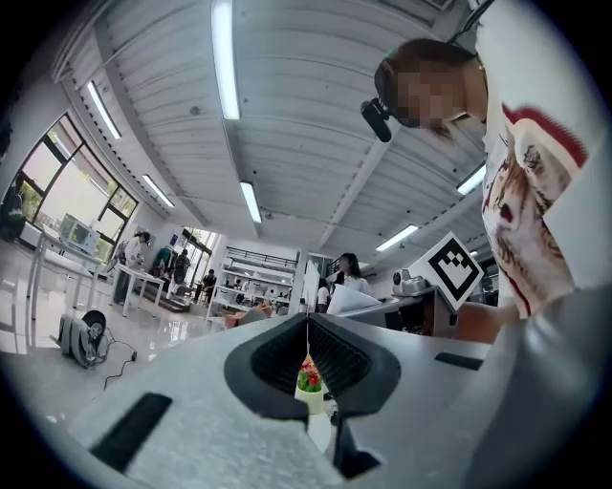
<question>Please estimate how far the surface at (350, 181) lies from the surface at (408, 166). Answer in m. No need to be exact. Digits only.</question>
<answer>0.9</answer>
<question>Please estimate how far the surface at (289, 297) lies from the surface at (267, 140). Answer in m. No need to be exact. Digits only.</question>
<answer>3.5</answer>
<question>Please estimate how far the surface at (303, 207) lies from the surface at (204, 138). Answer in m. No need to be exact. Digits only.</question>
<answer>2.3</answer>
